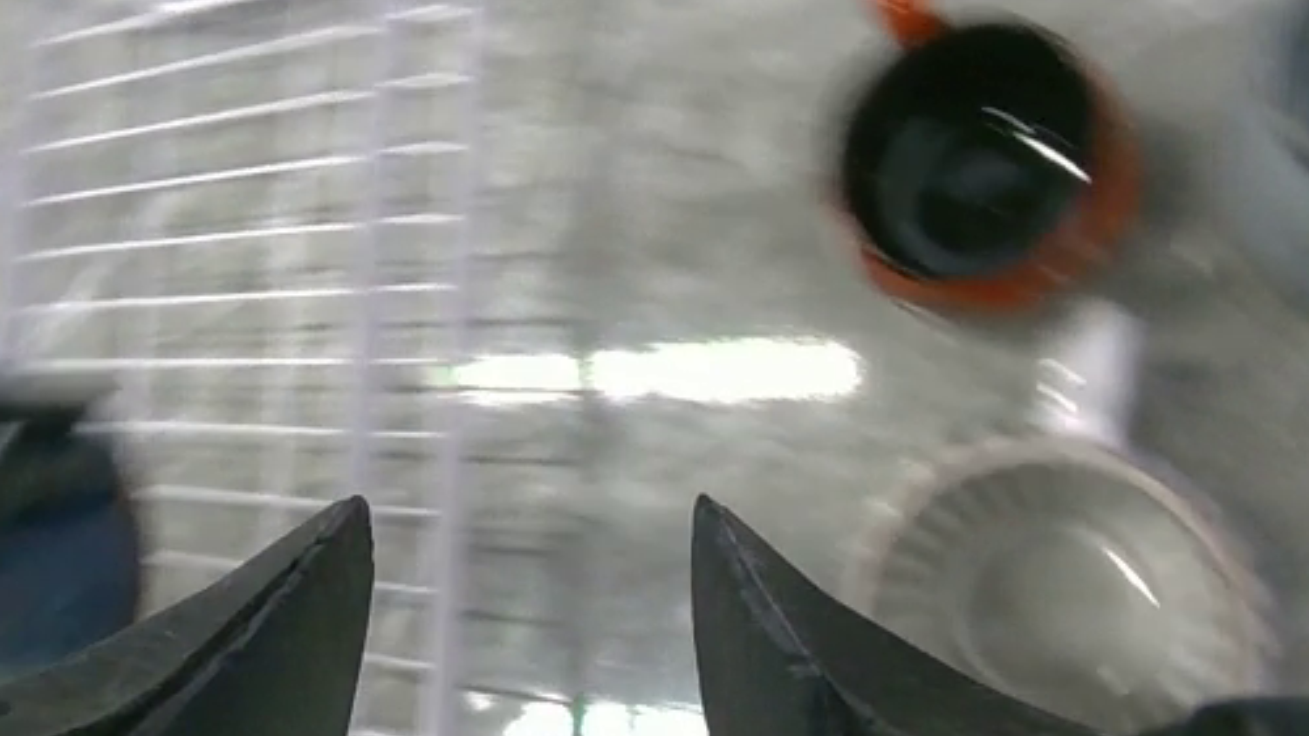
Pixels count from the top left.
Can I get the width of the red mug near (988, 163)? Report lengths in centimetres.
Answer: 7.4
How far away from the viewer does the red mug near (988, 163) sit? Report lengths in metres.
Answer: 0.310
